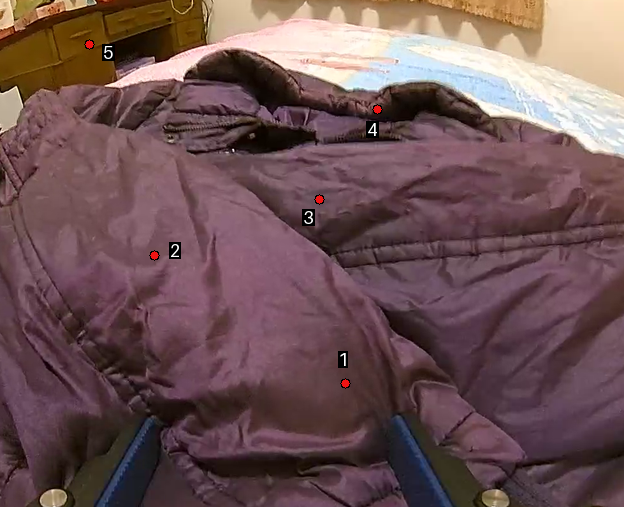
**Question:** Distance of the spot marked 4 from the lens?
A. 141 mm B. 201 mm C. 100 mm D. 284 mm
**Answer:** D

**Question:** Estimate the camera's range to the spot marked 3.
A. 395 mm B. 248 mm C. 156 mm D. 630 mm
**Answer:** C

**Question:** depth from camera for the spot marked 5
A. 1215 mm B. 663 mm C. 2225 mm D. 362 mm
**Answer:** A

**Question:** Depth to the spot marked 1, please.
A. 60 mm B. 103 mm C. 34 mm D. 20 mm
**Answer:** B

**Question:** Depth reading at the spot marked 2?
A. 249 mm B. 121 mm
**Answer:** B

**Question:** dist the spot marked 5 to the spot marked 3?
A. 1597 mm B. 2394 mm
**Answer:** A

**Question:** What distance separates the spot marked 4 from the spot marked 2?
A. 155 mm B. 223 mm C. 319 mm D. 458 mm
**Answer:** B

